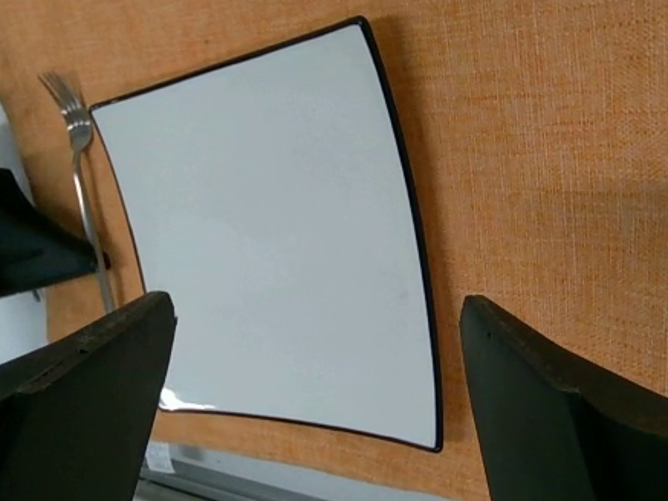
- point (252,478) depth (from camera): 0.432 meters.
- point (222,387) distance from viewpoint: 0.390 meters.
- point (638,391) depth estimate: 0.087 meters.
